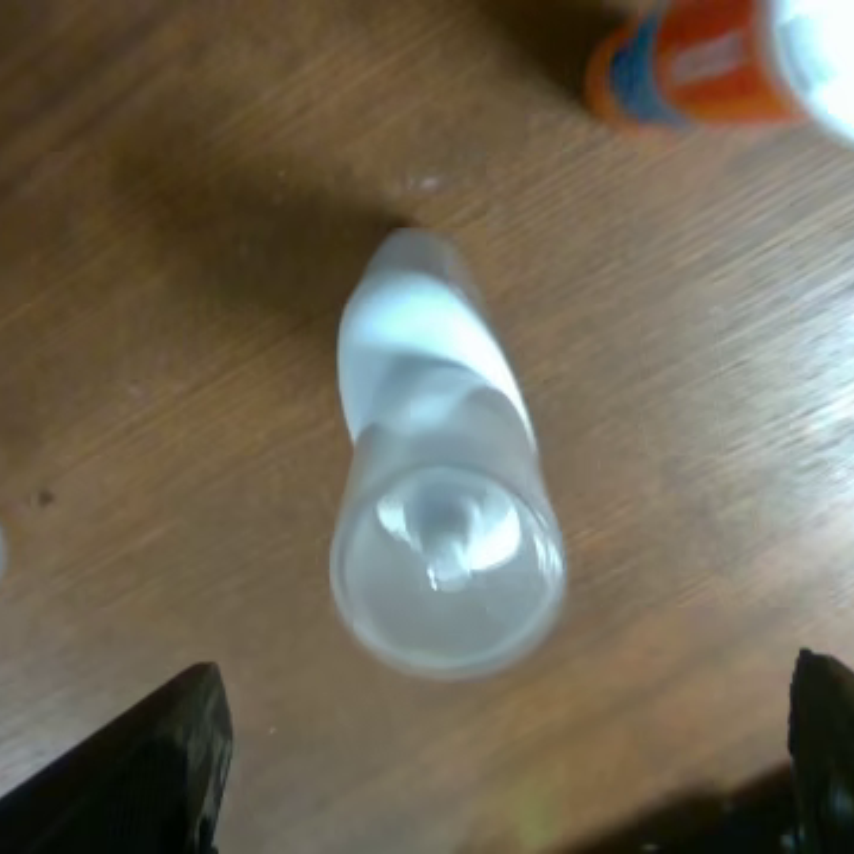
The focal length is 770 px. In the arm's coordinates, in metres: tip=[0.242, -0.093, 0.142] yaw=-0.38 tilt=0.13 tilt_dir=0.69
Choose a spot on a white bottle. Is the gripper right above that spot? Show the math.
White bottle: at (447, 568)
Going straight down, the gripper lands at: (471, 627)
Error right in the image ≈ -0.003 m
Error up in the image ≈ 0.010 m
Image right, in the arm's axes = (cos(yaw), sin(yaw)) = (cos(-0.38), sin(-0.38)) = (0.929, -0.371)
Image up, in the arm's axes = (-sin(yaw), cos(yaw)) = (0.371, 0.929)
Move = error right × image right + error up × image up = -0.003 × (0.929, -0.371) + 0.010 × (0.371, 0.929) = (0.001, 0.010) m
New position = tip + move = (0.242, -0.093) + (0.001, 0.010) = (0.243, -0.083) m
Length of the move = √(0.001² + 0.010²) = 0.010 m
Lined up (within 0.02 m)? 0.010 < 0.02, so yes
